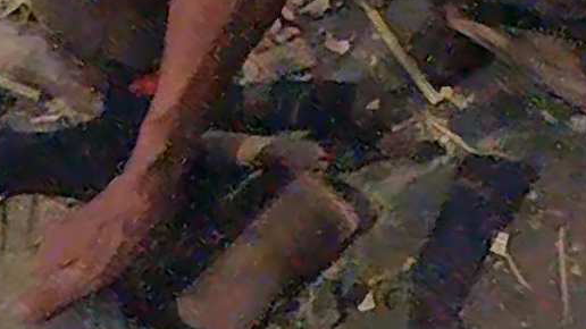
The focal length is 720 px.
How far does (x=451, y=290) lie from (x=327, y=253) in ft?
0.343

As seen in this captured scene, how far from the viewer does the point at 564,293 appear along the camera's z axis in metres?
0.579

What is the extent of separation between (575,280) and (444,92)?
0.198 meters

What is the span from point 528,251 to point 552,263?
0.81 inches

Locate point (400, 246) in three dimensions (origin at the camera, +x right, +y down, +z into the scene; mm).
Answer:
(89, 69, 604)

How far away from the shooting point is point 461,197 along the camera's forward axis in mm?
615

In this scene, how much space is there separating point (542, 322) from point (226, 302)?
9.84 inches

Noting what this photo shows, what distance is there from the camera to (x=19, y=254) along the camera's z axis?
62.9cm

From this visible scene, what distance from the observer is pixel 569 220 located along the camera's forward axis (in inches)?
23.51

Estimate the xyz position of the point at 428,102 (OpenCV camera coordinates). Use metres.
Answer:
(0.124, -0.057, 0.660)

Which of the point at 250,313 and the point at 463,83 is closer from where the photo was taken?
the point at 250,313

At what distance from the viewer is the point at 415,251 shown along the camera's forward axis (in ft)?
1.970

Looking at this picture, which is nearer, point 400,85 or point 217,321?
point 217,321

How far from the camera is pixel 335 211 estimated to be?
0.620m

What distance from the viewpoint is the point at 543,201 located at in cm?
60.4

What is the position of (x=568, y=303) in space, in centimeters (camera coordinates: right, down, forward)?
(21.8, 11.0, 57.6)

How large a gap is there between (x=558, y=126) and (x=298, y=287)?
26.2cm

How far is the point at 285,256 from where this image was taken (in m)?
0.603

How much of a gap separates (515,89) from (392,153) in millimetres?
123

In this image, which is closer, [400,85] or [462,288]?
[462,288]

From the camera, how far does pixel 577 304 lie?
0.575m
